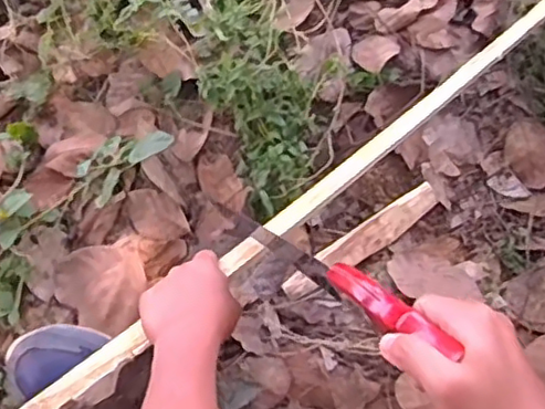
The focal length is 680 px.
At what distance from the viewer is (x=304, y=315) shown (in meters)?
0.78

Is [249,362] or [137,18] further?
[137,18]

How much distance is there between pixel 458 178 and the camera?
81.1cm

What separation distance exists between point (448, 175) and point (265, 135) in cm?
22.8

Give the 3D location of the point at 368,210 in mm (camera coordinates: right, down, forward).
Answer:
(120, 7, 829)

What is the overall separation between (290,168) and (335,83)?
0.14m

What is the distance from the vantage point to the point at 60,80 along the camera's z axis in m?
0.92

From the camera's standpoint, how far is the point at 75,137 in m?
0.89

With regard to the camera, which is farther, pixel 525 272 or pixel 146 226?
pixel 146 226

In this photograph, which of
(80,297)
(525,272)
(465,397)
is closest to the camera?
(465,397)

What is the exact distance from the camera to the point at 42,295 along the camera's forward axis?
2.769 ft

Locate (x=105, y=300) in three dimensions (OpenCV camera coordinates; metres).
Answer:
(-0.196, 0.113, 0.817)

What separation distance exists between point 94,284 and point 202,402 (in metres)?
0.37

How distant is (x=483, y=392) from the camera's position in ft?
1.22

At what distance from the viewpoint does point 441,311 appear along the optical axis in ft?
1.38

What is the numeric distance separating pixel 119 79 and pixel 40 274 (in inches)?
10.59

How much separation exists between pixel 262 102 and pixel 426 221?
9.62 inches

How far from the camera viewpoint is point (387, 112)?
0.84 m

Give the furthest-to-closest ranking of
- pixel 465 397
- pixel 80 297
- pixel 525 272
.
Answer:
1. pixel 80 297
2. pixel 525 272
3. pixel 465 397

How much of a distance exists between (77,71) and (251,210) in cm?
31.9

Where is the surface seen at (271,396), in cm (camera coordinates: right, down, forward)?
(0.0, 21.9, 77.4)

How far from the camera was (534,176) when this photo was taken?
0.79m
